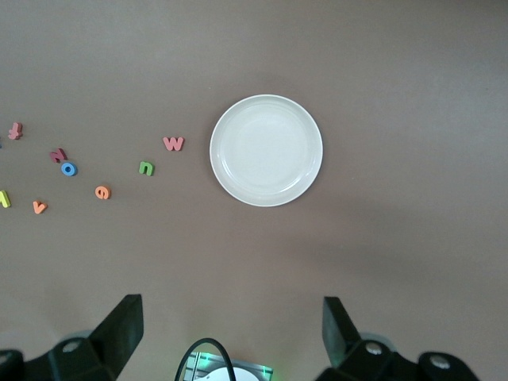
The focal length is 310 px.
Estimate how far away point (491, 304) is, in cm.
63.0
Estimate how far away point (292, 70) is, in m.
0.527
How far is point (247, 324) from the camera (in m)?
0.665
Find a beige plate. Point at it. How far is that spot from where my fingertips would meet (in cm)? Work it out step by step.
Where the fingertips would meet: pixel (235, 303), depth ≈ 16.4 cm
Beige plate: pixel (267, 152), depth ≈ 56.2 cm
Forward = object depth − fingertip depth = 56.2 − 16.4 = 39.8 cm
Right of the fingertips ≈ 3.1 cm
Down from the fingertips ≈ -13.2 cm
Straight-line distance = √(forward² + right² + down²) = √(39.8² + 3.1² + (-13.2)²) = 42.0 cm
